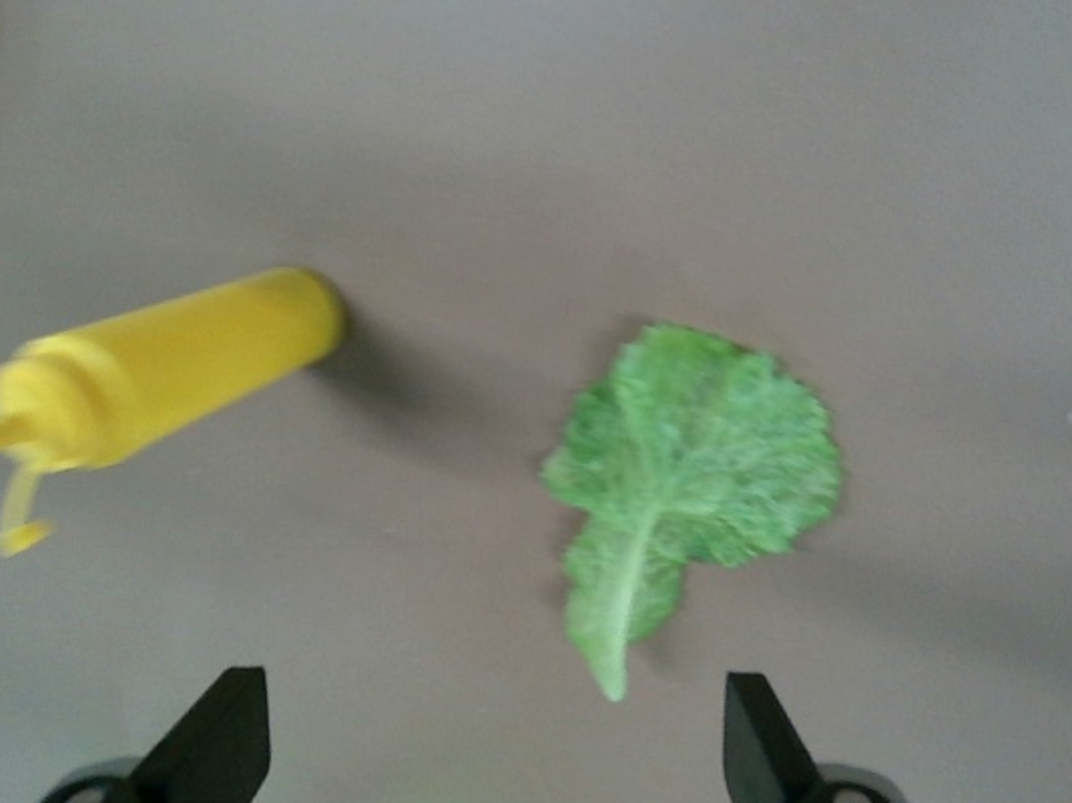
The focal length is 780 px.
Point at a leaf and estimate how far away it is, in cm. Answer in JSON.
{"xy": [699, 454], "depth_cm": 32.0}
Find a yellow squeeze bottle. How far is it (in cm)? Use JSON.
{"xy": [89, 394], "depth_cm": 24.6}
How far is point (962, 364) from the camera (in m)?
0.30
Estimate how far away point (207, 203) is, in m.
0.38
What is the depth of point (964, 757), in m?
0.35
